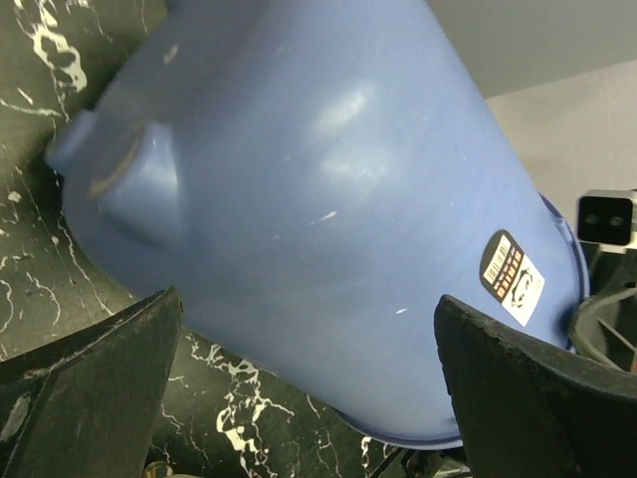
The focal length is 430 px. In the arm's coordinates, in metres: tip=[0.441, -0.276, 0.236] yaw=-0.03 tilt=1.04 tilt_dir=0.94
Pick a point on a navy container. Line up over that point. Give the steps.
Navy container: at (296, 179)
Going straight down, the gripper lands at: (241, 282)
Error right in the image ≈ 0.009 m
Error up in the image ≈ 0.041 m
Image right, in the arm's axes = (cos(yaw), sin(yaw)) = (cos(-0.03), sin(-0.03)) = (1.000, -0.030)
Image up, in the arm's axes = (-sin(yaw), cos(yaw)) = (0.030, 1.000)
Move = error right · image right + error up · image up = 0.009 · (1.000, -0.030) + 0.041 · (0.030, 1.000) = (0.010, 0.041) m
Target = tip + move = (0.441, -0.276) + (0.010, 0.041) = (0.451, -0.235) m
Length of the move = √(0.010² + 0.041²) = 0.042 m
Lined up to begin with (within 0.02 m)? 0.042 ≥ 0.02, so no
